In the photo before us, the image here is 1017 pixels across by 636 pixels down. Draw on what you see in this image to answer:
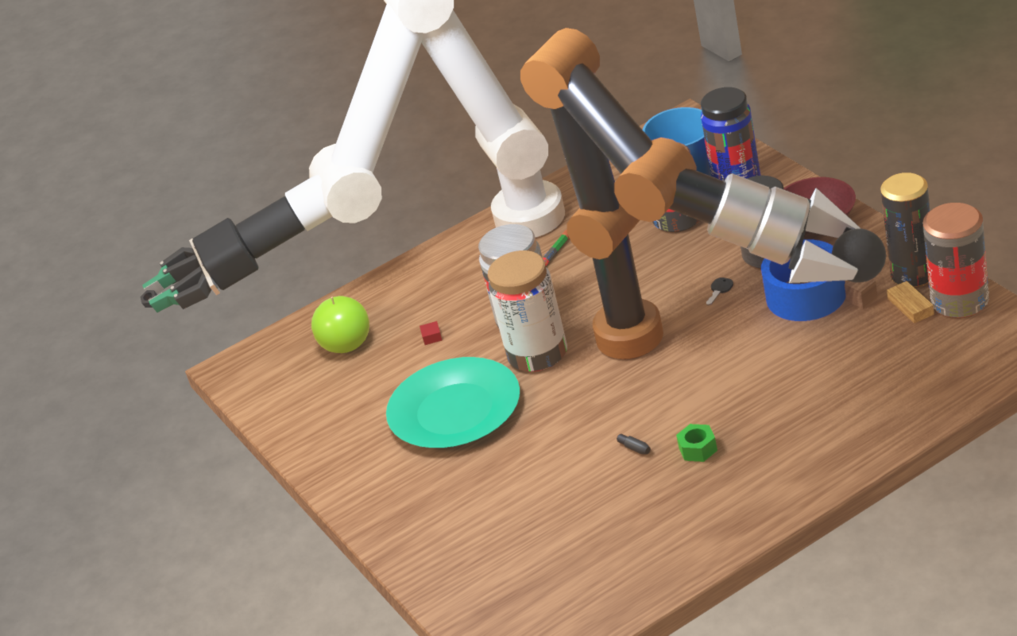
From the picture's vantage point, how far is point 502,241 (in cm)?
249.7

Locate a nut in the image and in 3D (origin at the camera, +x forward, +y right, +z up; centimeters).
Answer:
[696,436], at (232.5, 20.8, -13.2)

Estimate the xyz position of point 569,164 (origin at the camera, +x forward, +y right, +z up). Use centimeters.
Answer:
(233.1, 6.8, 17.1)

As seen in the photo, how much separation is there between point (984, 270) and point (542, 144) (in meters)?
0.581

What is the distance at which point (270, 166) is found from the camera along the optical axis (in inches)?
184.83

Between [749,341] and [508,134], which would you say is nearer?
[749,341]

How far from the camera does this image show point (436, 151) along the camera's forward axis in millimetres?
4605

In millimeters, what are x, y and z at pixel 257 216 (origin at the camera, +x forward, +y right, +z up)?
(2569, -308, 124)

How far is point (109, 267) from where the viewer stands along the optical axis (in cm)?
450.6

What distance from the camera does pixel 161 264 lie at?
2.596 m

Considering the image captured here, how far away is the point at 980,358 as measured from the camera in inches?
92.25

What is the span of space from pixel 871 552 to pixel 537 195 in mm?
1050

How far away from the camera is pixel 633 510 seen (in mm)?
2265

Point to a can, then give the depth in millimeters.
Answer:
(956, 260), 2349 millimeters

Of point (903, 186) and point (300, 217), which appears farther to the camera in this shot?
point (300, 217)

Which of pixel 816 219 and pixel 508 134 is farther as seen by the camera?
pixel 508 134

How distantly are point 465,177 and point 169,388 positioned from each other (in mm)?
815

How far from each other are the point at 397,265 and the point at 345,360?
191 millimetres

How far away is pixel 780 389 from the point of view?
93.32 inches
